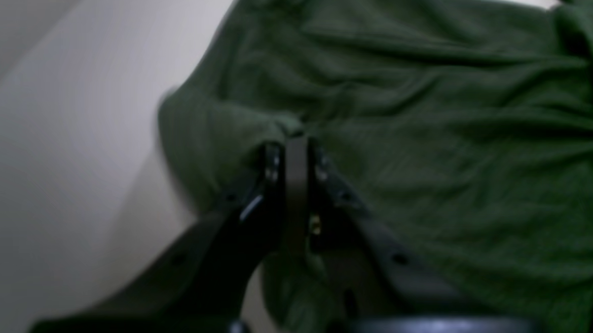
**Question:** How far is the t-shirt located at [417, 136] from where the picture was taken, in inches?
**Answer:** 7.5 in

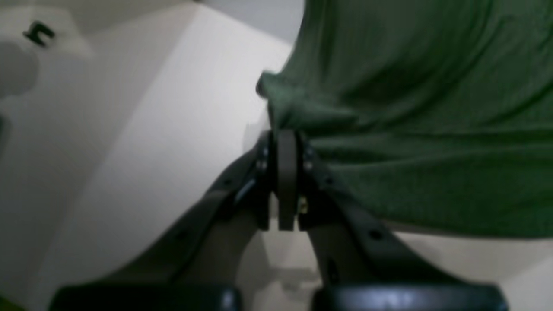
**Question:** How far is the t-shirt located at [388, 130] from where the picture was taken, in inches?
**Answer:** 9.6 in

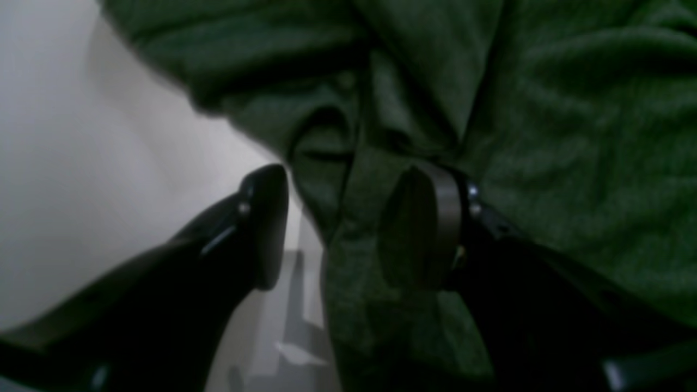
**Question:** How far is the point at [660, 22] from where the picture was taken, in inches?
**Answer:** 4.7 in

